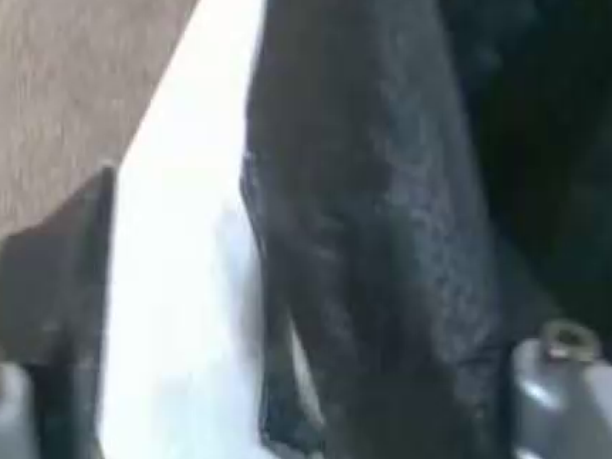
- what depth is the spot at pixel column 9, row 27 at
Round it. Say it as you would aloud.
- Fourteen inches.
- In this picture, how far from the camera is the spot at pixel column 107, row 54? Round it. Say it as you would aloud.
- Fifteen inches.
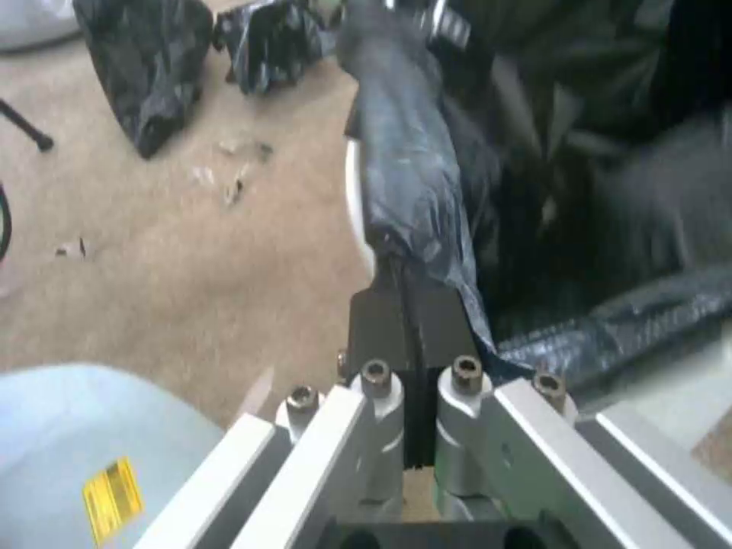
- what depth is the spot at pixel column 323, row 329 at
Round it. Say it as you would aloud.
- Twenty-three inches.
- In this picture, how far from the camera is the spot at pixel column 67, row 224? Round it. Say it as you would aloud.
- Thirty inches.
